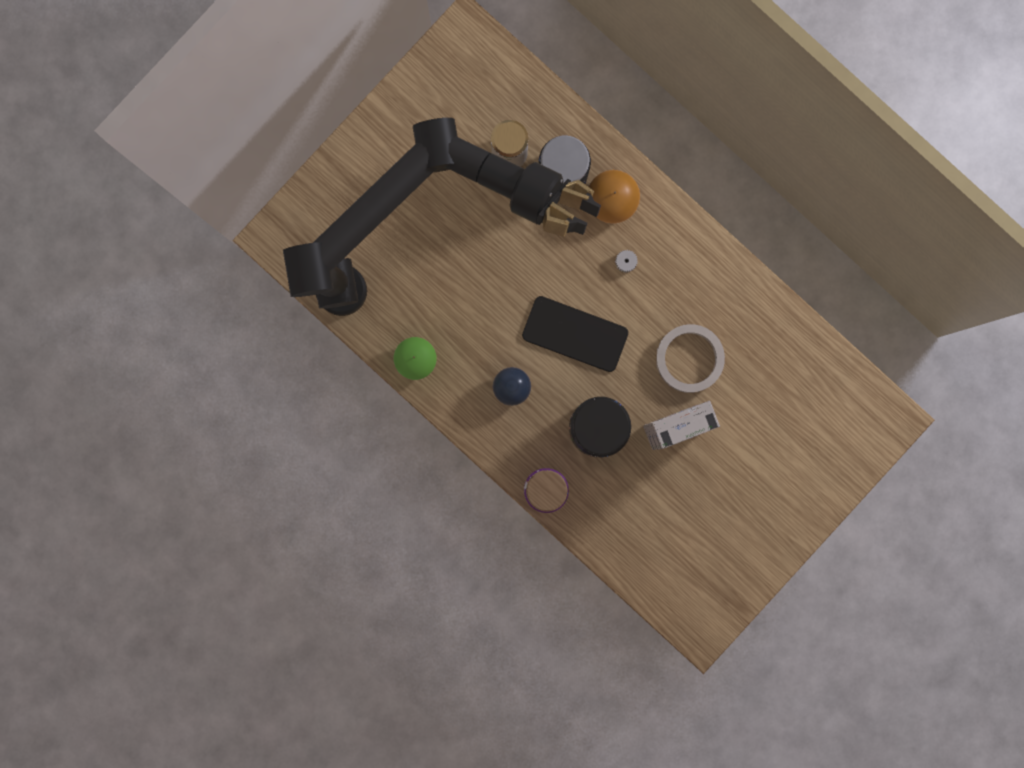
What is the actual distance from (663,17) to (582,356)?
678 mm

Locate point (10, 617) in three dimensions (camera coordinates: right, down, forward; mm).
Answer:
(-930, 433, 3586)

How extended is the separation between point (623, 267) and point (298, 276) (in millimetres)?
559

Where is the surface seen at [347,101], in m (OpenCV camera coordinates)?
(-0.286, -0.491, 3.362)

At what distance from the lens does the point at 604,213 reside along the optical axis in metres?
2.81

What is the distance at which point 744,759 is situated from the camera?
3.58 metres

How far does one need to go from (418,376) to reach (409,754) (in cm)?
103.7

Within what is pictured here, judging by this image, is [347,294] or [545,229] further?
[347,294]

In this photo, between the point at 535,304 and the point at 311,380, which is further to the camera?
the point at 311,380

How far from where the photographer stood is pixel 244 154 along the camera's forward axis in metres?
3.03

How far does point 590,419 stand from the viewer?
2.75m

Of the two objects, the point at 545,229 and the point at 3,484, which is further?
the point at 3,484

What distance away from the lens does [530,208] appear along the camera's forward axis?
98.87 inches

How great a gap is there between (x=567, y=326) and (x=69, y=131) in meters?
1.26

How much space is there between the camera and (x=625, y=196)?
9.171ft

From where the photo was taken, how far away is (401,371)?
2.81 m

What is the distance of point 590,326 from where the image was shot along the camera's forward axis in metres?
2.85
